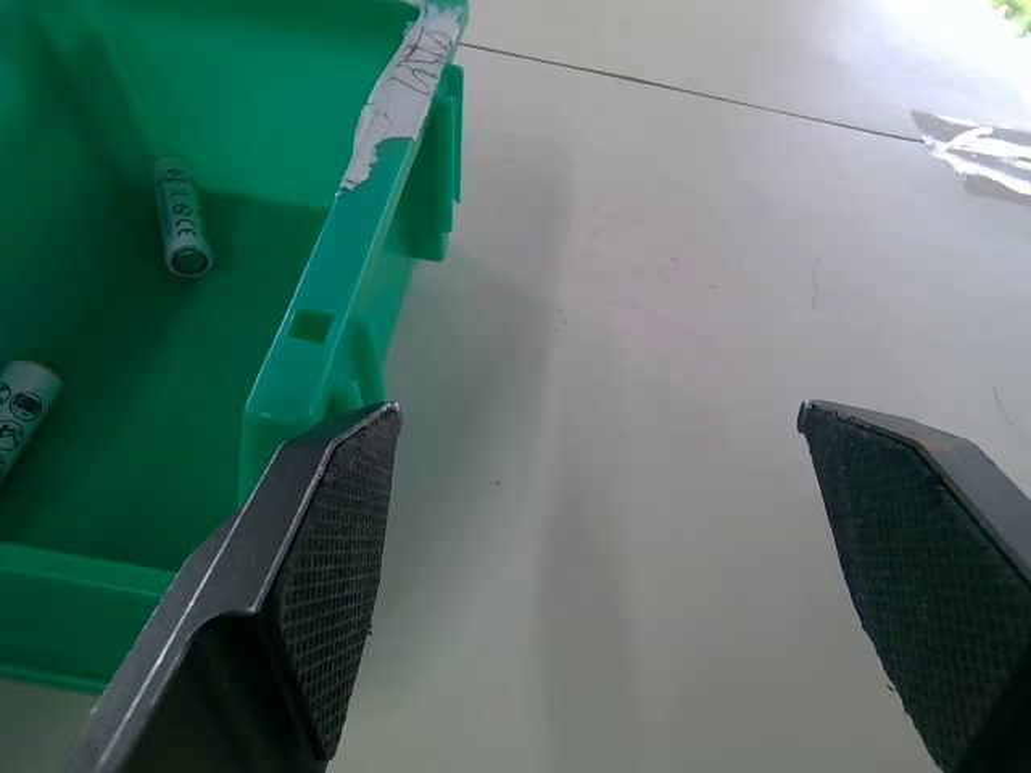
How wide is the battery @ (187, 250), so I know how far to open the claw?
1.2 cm
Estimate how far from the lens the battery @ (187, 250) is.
19.5 cm
